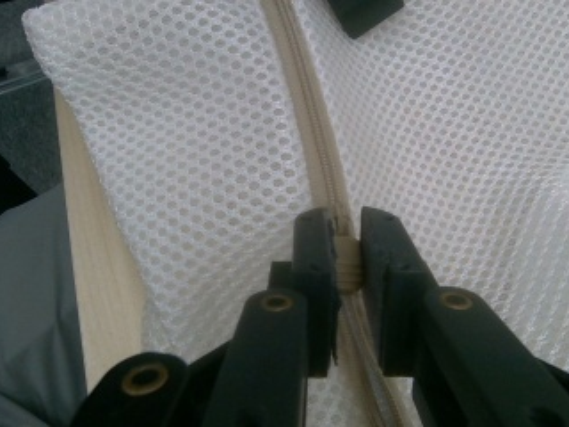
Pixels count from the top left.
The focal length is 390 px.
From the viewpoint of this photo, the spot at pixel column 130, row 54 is 12 cm away.
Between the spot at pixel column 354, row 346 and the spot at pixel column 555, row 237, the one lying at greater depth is the spot at pixel column 555, row 237.
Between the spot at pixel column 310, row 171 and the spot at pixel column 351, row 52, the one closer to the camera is the spot at pixel column 310, row 171.
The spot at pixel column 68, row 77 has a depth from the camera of 12 cm.
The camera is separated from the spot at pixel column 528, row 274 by 13 cm.
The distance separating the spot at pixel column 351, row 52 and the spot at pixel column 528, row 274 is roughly 11 cm.
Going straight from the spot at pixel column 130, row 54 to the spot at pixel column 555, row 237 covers 16 cm.
